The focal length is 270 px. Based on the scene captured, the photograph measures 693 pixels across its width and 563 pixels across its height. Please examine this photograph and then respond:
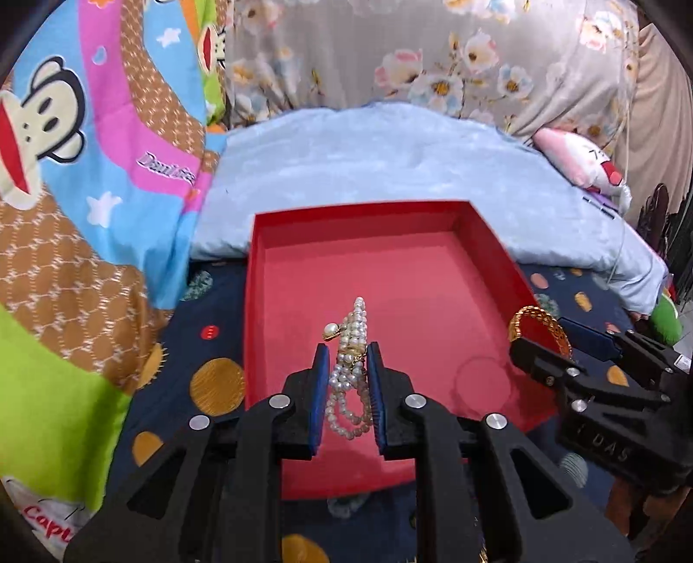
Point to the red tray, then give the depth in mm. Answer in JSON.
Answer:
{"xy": [303, 277], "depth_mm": 263}

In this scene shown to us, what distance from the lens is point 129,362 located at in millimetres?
189

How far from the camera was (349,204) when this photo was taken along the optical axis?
25.7 cm

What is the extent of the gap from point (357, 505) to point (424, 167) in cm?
54.4

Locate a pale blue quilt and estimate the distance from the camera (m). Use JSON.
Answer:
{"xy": [390, 156], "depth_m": 0.525}

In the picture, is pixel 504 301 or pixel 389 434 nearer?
pixel 389 434

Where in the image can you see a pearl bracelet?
[349, 373]

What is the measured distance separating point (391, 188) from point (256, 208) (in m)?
0.210

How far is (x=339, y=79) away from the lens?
0.774 metres

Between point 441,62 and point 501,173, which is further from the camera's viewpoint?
point 441,62

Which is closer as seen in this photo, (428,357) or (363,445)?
(363,445)

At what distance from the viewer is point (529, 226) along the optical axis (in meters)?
0.354

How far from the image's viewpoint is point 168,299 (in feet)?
0.858

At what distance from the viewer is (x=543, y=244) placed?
0.318 metres

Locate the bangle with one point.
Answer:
(535, 323)

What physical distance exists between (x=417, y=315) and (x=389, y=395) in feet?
0.547

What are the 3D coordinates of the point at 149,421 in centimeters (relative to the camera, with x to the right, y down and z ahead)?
(-17.5, 12.4, 16.3)

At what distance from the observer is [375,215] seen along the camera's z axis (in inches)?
10.74

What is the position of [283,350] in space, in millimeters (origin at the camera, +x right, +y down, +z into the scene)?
(-53, 58, 213)

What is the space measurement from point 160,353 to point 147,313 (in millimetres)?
44

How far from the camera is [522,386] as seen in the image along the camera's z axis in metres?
0.190
